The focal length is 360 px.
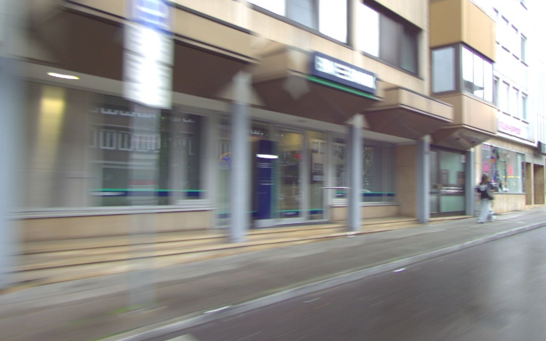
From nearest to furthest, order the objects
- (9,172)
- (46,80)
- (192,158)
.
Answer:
1. (9,172)
2. (46,80)
3. (192,158)

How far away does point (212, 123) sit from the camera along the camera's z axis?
7.70 metres

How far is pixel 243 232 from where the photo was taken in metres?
6.88

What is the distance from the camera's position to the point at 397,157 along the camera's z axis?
39.7 feet

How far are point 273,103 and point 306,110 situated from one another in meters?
0.90

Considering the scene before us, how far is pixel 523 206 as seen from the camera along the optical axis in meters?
17.0

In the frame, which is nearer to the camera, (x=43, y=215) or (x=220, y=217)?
(x=43, y=215)

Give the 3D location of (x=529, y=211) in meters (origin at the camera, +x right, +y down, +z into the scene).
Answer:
(11.36, 1.72, 15.42)

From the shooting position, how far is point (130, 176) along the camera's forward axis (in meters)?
6.93

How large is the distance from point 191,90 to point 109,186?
2345mm

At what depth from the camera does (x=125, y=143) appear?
692 cm

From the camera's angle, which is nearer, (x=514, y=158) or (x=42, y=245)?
(x=42, y=245)

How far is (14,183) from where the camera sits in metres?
4.72

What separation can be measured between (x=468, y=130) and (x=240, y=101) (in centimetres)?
865

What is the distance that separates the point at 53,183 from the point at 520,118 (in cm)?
1959

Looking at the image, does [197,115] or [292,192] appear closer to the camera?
[197,115]

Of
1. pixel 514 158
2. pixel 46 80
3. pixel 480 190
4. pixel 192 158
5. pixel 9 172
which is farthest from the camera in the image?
pixel 514 158

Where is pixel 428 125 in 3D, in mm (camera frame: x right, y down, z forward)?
(4503, -1250, 10245)

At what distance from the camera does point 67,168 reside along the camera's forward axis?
596 cm

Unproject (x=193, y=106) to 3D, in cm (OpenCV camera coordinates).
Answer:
(-161, -127, 744)

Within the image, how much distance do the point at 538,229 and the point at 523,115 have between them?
30.8ft

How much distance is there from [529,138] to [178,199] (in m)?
18.0

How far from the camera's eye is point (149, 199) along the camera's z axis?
25.4 ft
